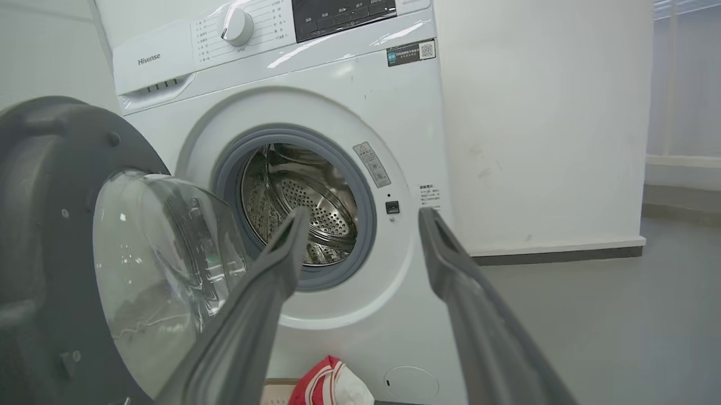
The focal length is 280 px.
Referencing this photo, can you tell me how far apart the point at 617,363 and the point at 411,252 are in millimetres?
608

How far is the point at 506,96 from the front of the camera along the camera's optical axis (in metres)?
0.893

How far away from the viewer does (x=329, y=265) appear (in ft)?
1.857

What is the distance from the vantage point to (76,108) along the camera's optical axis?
26.8cm

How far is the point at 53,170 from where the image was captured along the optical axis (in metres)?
0.216

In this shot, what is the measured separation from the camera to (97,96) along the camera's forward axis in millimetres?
1062

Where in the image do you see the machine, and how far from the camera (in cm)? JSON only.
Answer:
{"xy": [349, 85], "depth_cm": 41.5}

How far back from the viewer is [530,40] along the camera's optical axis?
829 millimetres

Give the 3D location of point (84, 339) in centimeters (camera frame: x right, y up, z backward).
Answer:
(-20.6, -10.7, -20.1)

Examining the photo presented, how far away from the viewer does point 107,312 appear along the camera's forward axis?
0.769 feet

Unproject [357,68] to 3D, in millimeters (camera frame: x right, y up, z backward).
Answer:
(0, 191, -406)

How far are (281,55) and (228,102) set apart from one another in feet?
0.423

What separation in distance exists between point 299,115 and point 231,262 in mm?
258

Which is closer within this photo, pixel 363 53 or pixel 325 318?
pixel 363 53

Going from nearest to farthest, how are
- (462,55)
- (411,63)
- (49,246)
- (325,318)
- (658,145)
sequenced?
(49,246)
(411,63)
(325,318)
(462,55)
(658,145)

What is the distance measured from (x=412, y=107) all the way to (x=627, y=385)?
75.6 cm

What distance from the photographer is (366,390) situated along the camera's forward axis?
50.9 centimetres

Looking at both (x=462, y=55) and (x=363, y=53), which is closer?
(x=363, y=53)
